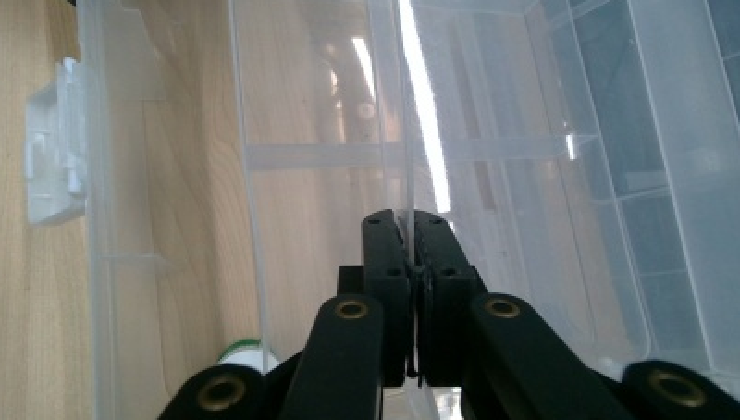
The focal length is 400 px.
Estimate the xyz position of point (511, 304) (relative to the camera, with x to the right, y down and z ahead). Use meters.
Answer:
(0.026, 0.017, 0.074)

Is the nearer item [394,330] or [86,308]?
[394,330]

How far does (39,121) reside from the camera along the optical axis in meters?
0.206

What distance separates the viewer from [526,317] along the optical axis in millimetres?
70

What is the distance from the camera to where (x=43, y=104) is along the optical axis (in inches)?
8.09

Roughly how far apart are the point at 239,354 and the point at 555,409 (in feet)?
0.782

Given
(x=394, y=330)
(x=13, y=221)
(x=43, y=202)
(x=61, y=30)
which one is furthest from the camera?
(x=61, y=30)

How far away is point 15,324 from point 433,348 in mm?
267

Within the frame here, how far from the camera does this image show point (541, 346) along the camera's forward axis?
0.205ft

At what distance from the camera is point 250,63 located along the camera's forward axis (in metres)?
0.302

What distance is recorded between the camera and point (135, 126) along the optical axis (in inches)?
10.72

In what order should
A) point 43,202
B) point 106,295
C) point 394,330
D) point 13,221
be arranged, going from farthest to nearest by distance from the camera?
1. point 13,221
2. point 43,202
3. point 106,295
4. point 394,330

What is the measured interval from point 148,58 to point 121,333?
0.205 metres

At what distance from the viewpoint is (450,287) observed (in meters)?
0.078

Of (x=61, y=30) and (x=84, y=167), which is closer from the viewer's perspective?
(x=84, y=167)

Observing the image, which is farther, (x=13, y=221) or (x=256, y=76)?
(x=256, y=76)

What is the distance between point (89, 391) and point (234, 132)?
186mm

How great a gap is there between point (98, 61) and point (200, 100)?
0.338 ft

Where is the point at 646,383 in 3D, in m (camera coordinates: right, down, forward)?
(0.039, 0.025, 0.056)

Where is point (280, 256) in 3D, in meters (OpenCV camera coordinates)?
(-0.062, 0.032, 0.279)

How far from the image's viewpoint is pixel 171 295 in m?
0.257

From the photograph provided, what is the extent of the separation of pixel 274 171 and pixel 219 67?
90 millimetres

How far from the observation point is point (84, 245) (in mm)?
249
